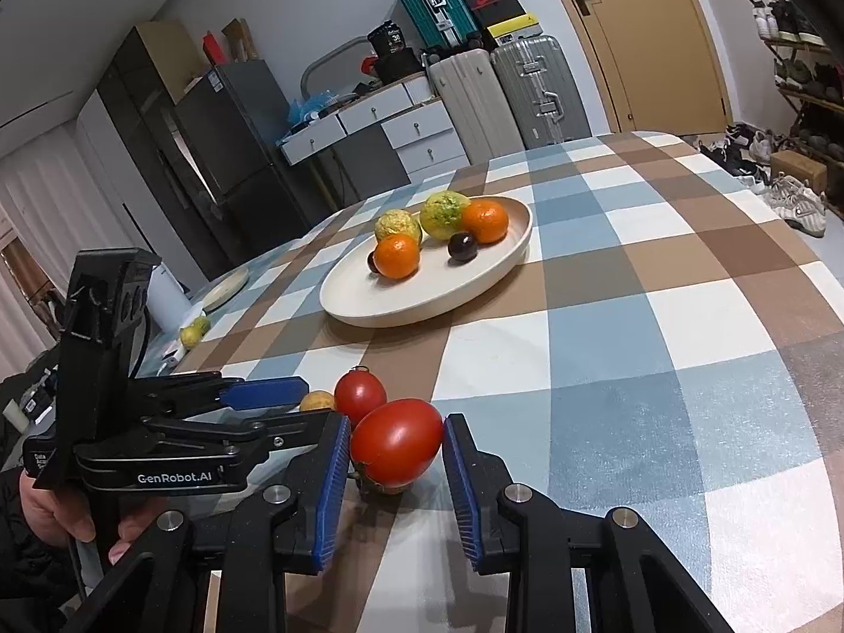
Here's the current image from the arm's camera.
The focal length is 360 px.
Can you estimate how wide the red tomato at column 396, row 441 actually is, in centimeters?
Just about 2.7 cm.
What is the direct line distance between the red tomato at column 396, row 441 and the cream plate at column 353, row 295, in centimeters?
About 23.8 cm apart.
